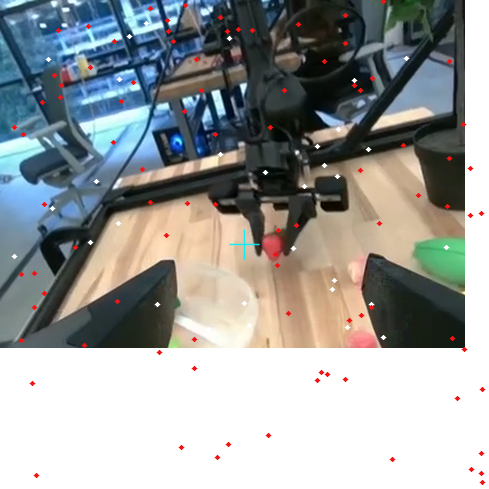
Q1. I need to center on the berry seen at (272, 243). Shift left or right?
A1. right

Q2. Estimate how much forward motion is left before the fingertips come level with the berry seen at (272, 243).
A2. around 336mm

